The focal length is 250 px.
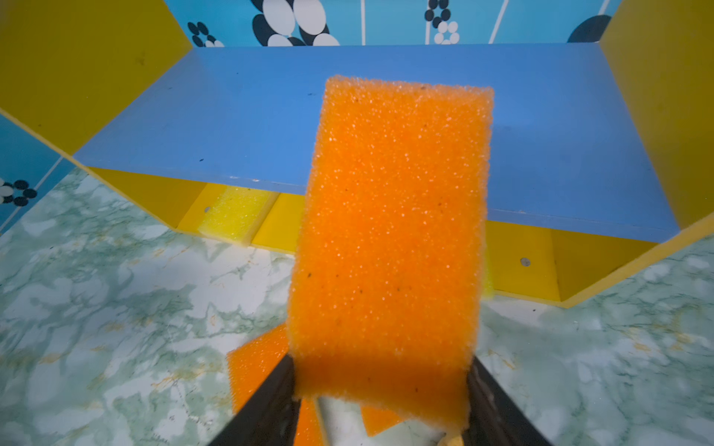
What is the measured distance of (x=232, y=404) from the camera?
0.245 meters

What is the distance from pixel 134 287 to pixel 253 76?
0.293 m

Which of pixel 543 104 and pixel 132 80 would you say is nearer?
pixel 543 104

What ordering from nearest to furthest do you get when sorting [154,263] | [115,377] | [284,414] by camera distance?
[284,414], [115,377], [154,263]

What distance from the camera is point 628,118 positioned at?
0.193 metres

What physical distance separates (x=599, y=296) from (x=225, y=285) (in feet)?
1.393

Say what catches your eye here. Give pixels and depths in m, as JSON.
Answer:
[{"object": "orange sponge", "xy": [394, 231], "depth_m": 0.089}]

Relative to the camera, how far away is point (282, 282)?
1.003 feet

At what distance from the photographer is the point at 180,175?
0.733ft

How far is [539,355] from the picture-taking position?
0.242 m

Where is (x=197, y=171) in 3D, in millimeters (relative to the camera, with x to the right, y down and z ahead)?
(-148, -38, 214)

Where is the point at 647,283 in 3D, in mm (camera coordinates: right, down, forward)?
(296, 65, 266)

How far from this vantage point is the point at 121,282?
0.328 m

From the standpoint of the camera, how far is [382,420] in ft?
0.696

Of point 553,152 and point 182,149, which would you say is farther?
point 182,149

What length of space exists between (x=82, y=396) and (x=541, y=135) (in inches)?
19.63

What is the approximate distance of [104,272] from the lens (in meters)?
0.338

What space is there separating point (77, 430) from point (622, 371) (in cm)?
52.5
